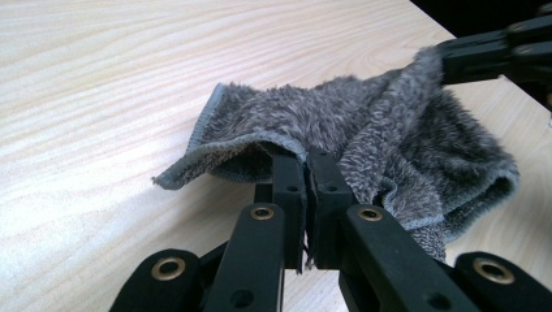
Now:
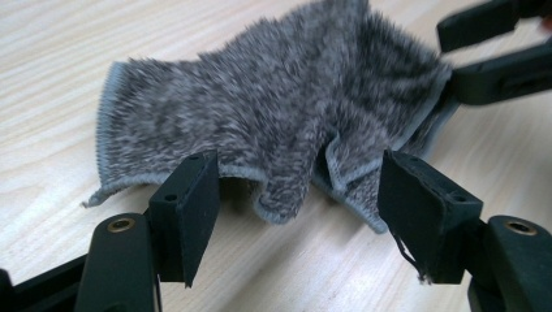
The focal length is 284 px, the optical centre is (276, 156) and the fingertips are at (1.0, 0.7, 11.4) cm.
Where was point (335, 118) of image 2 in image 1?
[392, 173]
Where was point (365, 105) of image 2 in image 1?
[418, 169]
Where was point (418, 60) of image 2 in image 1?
[476, 144]
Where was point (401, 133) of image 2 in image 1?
[443, 205]
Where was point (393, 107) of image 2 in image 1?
[441, 180]
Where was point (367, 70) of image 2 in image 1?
[426, 139]
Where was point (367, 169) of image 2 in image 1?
[419, 224]
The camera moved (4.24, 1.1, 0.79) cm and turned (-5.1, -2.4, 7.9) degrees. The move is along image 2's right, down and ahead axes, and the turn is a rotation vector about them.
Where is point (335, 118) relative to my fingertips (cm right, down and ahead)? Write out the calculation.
Same point in image 1: (392, 173)
Lens distortion: small
Without the rotation = (392, 173) rotated by (5.1, 2.4, -7.9) degrees = (406, 131)
Shift in x = 406 - 335 = 71 px
Pixels from centre = 406 - 276 = 130 px
Depth = (focal length × move right - pixels from centre × move ahead) / shift = (284 × 4.24 - 130 × 0.79) / 71 = (1204.16 - 102.7) / 71 = 1101.46 / 71 = 15.5 cm
Right of the camera = (x - centre x) × depth / focal length = (335 - 276) × 15.5 / 284 = 3.2 cm
Down from the camera = (y - centre y) × depth / focal length = (118 - 156) × 15.5 / 284 = -2.1 cm
From the fingertips = (right, down, depth) - fingertips = (3.2, -2.1, 15.5) - (1.0, 0.7, 11.4) = (2.2, -2.8, 4.1) cm
Between the fingers? no
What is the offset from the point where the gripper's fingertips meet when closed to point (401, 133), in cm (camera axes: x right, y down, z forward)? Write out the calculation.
Same point in image 1: (443, 205)
Lens distortion: small
Without the rotation = (443, 205) rotated by (5.1, 2.4, -7.9) degrees = (462, 156)
Shift in x = 462 - 401 = 61 px
Pixels from centre = 462 - 276 = 186 px
Depth = (focal length × move right - pixels from centre × move ahead) / shift = (284 × 4.24 - 186 × 0.79) / 61 = (1204.16 - 146.94) / 61 = 1057.22 / 61 = 17.3 cm
Right of the camera = (x - centre x) × depth / focal length = (401 - 276) × 17.3 / 284 = 7.6 cm
Down from the camera = (y - centre y) × depth / focal length = (133 - 156) × 17.3 / 284 = -1.4 cm
From the fingertips = (right, down, depth) - fingertips = (7.6, -1.4, 17.3) - (1.0, 0.7, 11.4) = (6.6, -2.1, 5.9) cm
Between the fingers? no
